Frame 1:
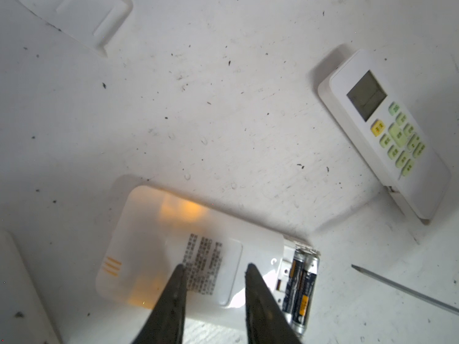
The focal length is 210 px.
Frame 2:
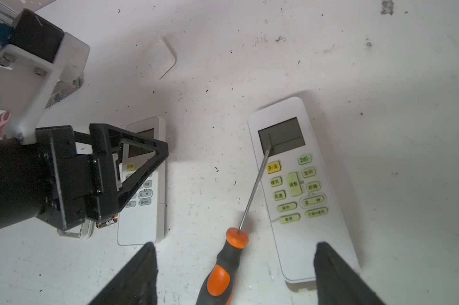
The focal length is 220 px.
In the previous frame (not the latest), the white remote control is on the right.
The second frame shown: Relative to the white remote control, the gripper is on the left.
